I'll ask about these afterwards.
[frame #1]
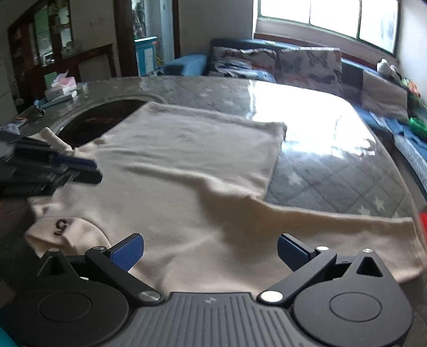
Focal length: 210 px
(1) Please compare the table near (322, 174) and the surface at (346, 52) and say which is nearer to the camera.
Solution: The table near (322, 174).
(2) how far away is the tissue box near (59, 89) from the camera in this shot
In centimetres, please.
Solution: 54.0 cm.
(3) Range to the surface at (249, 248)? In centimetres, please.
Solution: 16.7 cm.
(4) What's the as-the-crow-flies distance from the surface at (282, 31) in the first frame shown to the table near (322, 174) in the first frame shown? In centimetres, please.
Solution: 257.3 cm.
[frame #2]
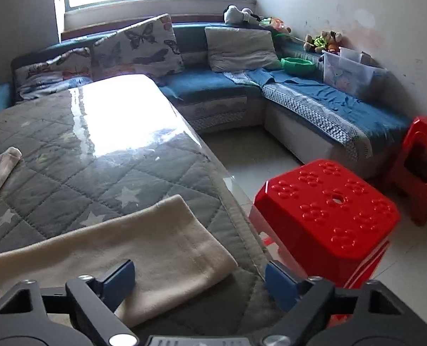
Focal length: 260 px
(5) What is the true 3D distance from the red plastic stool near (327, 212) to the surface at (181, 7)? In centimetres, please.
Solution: 261.1 cm.
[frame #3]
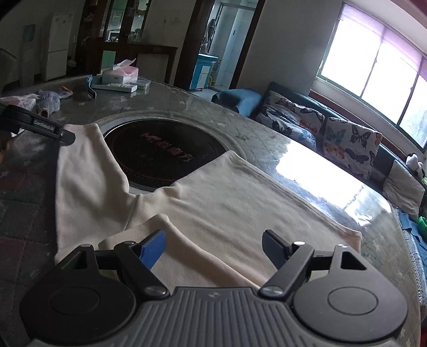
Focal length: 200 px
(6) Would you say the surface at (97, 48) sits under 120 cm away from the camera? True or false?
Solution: False.
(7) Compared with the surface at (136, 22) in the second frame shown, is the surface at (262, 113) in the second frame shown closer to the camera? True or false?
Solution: True.
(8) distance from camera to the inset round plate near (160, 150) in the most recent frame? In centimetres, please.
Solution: 31.9 cm.
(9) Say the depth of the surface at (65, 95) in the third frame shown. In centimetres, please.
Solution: 39.8 cm.
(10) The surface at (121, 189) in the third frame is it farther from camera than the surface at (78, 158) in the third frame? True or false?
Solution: False.
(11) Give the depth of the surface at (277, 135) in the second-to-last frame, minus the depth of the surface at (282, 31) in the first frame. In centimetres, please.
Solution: -42.2 cm.
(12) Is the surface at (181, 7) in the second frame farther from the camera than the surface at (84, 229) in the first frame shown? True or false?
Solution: True.
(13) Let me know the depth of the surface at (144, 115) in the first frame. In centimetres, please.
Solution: 36.9 cm.
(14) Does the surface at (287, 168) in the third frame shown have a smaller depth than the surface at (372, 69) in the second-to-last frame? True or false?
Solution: True.
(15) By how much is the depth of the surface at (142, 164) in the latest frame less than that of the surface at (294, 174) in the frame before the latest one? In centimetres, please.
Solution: 31.4 cm.
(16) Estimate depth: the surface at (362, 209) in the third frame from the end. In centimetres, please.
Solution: 19.9 cm.
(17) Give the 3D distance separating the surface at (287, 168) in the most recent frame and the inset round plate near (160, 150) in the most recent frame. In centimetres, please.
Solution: 24.8 cm.
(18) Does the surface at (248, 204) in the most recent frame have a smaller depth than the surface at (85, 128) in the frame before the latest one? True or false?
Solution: True.
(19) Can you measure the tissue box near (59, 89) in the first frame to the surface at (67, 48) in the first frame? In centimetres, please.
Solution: 221.1 cm.
